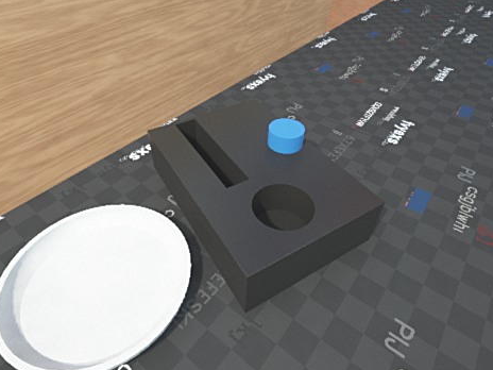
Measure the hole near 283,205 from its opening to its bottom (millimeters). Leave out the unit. 33
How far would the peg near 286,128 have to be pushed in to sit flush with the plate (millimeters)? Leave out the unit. 18
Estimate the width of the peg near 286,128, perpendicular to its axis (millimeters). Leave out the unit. 34
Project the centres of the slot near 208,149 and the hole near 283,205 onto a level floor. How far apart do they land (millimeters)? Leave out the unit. 97
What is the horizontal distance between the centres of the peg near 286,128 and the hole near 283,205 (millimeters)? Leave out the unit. 85
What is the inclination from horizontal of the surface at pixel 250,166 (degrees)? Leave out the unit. 0
